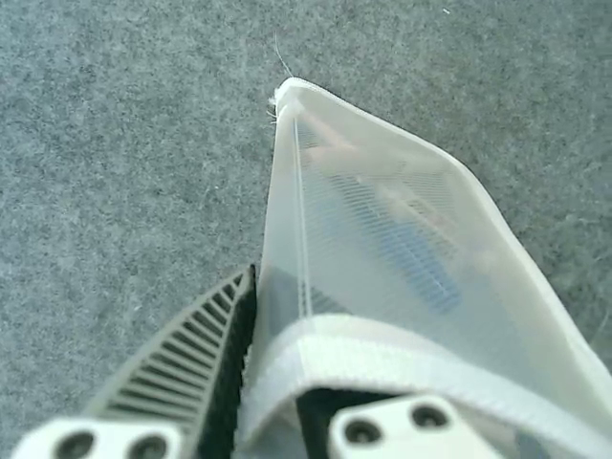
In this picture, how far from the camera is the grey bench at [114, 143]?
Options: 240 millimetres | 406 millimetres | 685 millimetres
240 millimetres

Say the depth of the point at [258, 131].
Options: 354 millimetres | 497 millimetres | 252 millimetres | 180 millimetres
252 millimetres

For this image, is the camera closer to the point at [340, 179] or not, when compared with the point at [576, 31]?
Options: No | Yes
Yes

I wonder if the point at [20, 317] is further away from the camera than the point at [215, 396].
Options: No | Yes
Yes

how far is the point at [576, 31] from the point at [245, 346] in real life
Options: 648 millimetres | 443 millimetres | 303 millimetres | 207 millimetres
303 millimetres

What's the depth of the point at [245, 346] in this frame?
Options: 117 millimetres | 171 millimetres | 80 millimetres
117 millimetres

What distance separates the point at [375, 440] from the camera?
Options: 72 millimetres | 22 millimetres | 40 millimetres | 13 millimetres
72 millimetres

